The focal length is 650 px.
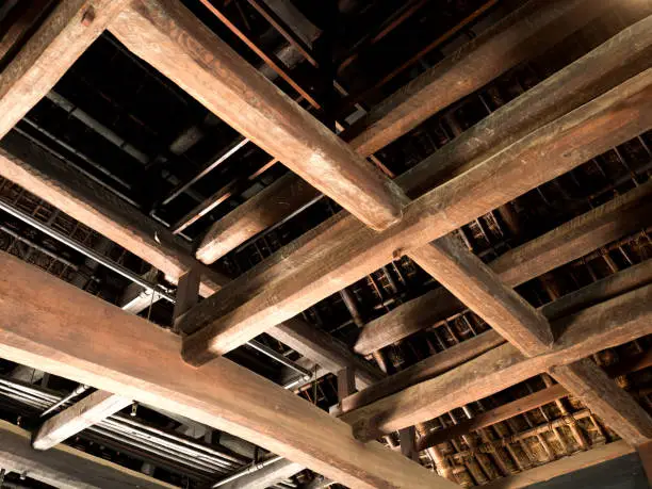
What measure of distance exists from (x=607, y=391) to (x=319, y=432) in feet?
4.72

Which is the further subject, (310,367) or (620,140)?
(310,367)

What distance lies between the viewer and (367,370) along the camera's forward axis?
154 inches

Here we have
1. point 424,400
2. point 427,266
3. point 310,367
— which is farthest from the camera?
point 310,367

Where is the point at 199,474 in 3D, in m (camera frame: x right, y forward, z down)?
(-0.88, 4.56, 1.60)

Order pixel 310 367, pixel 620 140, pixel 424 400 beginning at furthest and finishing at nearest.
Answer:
1. pixel 310 367
2. pixel 424 400
3. pixel 620 140

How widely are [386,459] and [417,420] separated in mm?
363

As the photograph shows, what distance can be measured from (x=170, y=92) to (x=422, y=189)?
1.70 metres

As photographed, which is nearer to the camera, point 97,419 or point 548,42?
point 548,42

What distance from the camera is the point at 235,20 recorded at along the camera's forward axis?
281 cm

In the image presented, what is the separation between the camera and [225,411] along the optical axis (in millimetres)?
2836

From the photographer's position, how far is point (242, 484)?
428cm

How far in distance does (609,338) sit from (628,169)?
1070 millimetres

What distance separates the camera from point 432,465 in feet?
14.8

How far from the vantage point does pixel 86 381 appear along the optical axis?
8.34ft

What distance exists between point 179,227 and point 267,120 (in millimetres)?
1361

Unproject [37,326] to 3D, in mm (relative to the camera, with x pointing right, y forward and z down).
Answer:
(-1050, 2383, 299)

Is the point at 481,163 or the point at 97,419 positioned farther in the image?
the point at 97,419

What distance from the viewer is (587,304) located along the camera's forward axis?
300 centimetres

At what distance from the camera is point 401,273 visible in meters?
4.00

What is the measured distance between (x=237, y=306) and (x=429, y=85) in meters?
1.22

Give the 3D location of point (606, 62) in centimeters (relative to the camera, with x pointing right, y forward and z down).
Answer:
(94, 218, -61)

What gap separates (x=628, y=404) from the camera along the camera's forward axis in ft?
10.9
